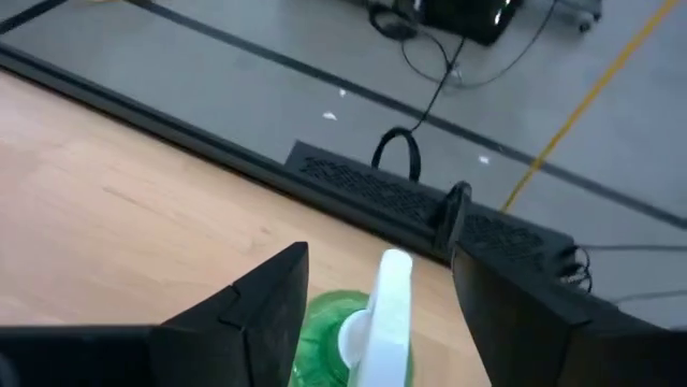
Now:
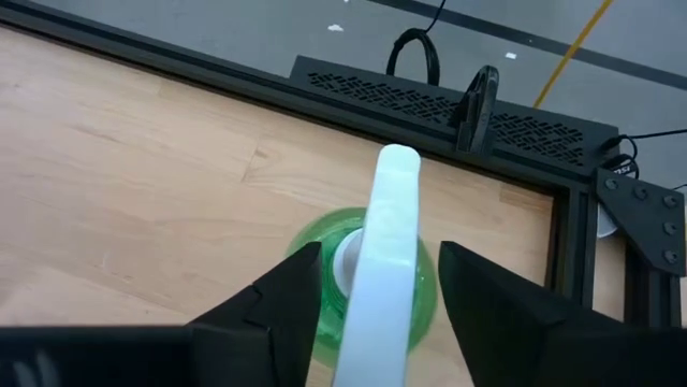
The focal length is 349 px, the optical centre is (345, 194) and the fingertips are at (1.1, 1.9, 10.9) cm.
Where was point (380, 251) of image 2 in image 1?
[384, 334]
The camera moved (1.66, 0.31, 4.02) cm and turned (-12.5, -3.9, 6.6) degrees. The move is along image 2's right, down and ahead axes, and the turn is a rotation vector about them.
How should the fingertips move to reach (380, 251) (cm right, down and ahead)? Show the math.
Same point in image 1: (384, 334)
Lens distortion: small
Corrected for the turn = (384, 334) rotated by (12.5, 3.9, -6.6) degrees = (416, 246)
Parallax in x = 416 − 380 = 36 px
Pixels from centre = 416 − 345 = 71 px
Depth = (focal length × move right − pixels from centre × move ahead) / parallax = (349 × 1.66 − 71 × 4.02) / 36 = (579.34 − 285.42) / 36 = 293.92 / 36 = 8.2 cm
Right of the camera = (x − centre x) × depth / focal length = (380 − 345) × 8.2 / 349 = 0.8 cm
Down from the camera = (y − centre y) × depth / focal length = (251 − 194) × 8.2 / 349 = 1.3 cm
Offset = (right, down, depth) − fingertips = (0.8, 1.3, 8.2) − (1.1, 1.9, 10.9) = (-0.3, -0.6, -2.7) cm
Would closing now pinch that exact spot? maybe
